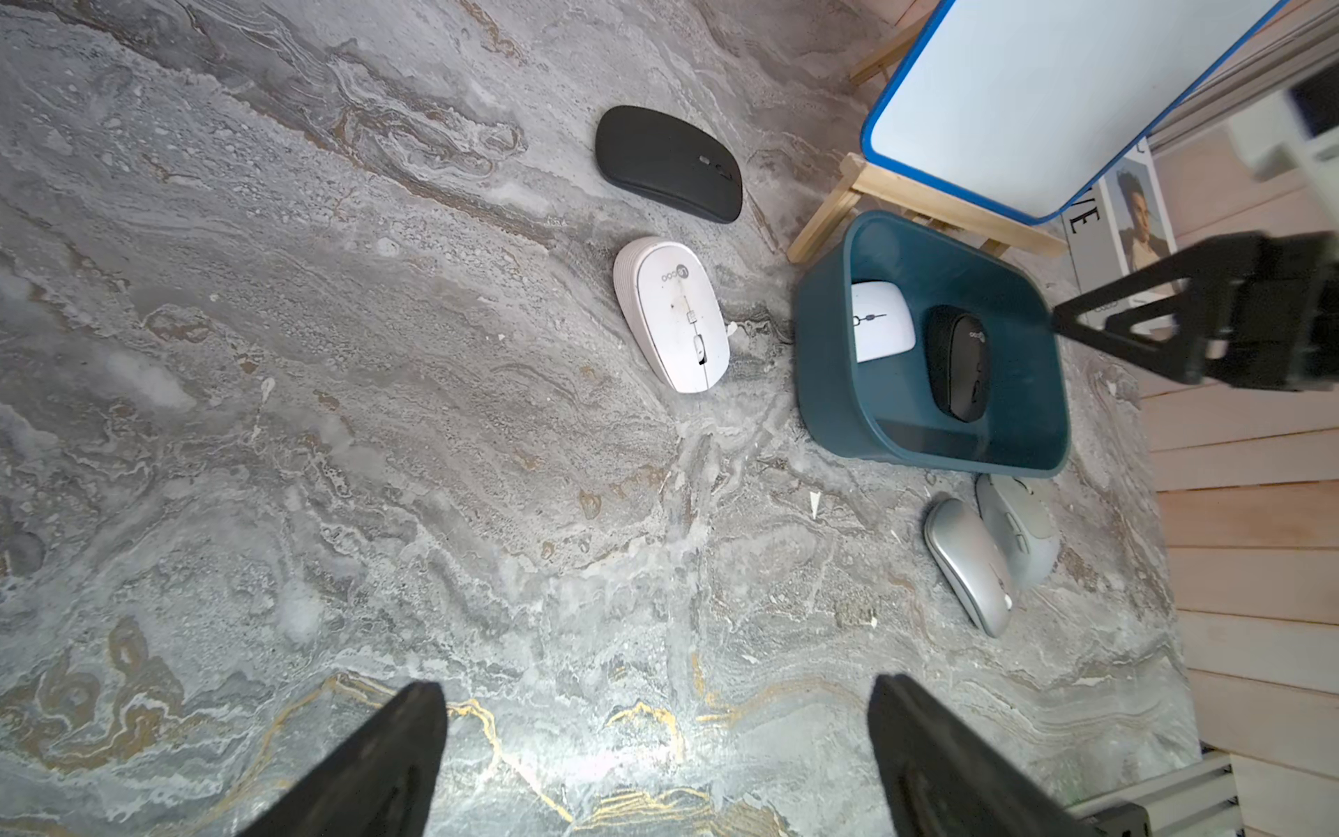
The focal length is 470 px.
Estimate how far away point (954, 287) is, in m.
0.393
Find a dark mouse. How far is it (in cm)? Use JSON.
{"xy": [667, 161], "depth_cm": 31.1}
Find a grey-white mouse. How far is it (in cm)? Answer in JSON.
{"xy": [964, 550], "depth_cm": 37.0}
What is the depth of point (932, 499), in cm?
38.5
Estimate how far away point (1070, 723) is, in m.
0.406
